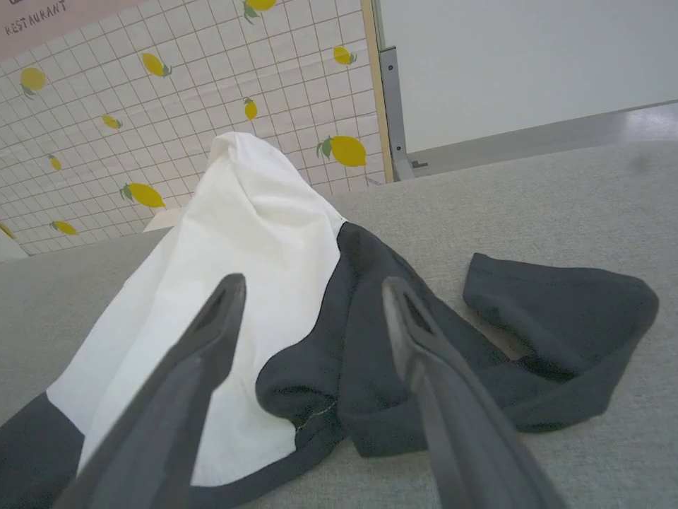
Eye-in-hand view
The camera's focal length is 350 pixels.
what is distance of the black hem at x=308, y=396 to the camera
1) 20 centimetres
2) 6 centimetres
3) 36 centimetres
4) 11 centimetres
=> 1
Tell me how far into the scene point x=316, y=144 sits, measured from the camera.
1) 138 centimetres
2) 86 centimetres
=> 2
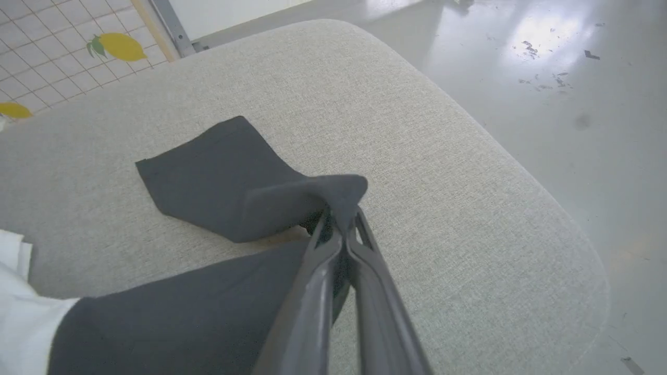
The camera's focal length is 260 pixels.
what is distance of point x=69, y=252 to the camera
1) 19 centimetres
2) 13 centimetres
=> 1
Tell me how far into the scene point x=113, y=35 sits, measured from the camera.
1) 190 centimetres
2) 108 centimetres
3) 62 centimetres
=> 3
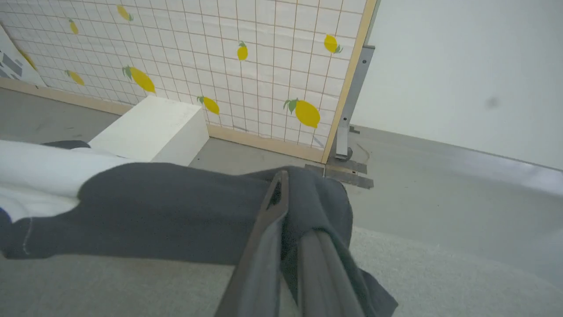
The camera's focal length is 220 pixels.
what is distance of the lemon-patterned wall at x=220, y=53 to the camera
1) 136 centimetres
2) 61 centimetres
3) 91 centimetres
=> 2
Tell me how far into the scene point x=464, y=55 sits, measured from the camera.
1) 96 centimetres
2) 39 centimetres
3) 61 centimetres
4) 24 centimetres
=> 3
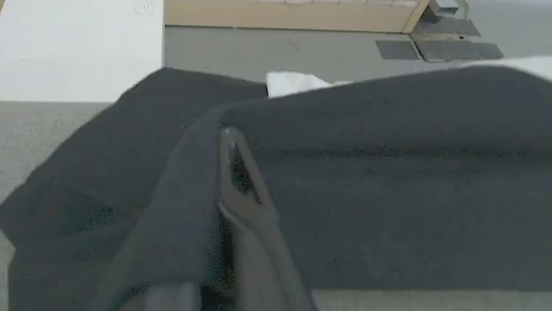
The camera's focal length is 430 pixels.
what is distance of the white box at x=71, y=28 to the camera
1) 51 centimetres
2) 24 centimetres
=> 1
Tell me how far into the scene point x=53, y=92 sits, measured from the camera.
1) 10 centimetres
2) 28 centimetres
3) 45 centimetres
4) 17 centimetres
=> 3
